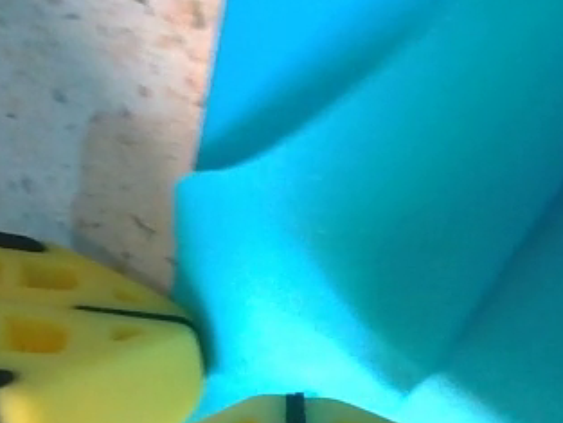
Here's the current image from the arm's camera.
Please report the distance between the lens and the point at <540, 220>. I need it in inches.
3.4in

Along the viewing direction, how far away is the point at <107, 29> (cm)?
13.1cm

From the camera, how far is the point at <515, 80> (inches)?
3.3in

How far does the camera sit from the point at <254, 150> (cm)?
11.4cm

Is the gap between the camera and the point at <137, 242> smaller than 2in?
No

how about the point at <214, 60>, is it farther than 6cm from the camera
Yes

